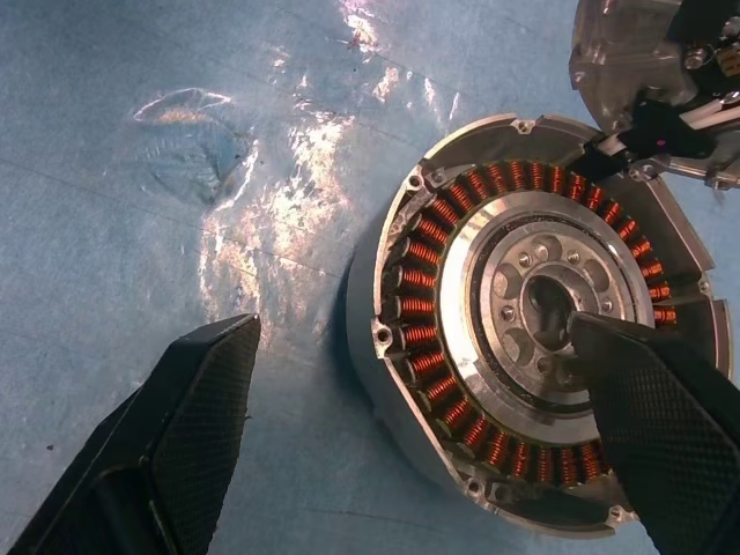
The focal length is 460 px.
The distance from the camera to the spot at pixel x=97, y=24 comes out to 12.4 cm.
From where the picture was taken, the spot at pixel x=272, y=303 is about 12.2 cm away.
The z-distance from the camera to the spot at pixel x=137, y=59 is 12.6 cm.
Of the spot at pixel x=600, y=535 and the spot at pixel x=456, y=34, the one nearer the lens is the spot at pixel x=600, y=535.
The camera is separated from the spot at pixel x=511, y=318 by 11.0 cm.
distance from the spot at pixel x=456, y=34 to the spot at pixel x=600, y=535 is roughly 16.3 cm
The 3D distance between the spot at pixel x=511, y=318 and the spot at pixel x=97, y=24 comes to 13.6 cm.
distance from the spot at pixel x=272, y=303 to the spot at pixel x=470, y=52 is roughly 12.0 cm
